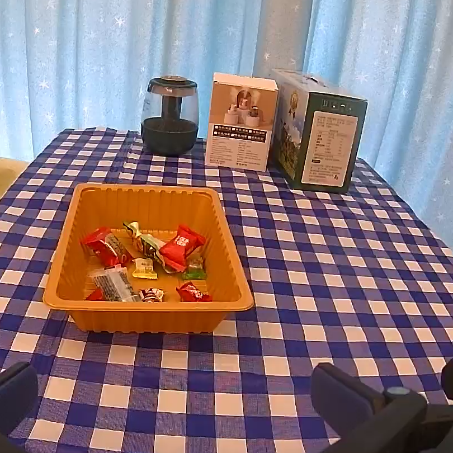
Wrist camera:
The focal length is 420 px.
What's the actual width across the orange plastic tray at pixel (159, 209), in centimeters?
Around 21.7 centimeters, I'd say.
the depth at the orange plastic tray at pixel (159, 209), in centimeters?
62.9 centimeters.
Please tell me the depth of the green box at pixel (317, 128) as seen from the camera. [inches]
Depth: 28.8 inches.
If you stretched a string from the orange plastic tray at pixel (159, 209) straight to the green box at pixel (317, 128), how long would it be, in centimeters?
They're about 35.6 centimeters apart.
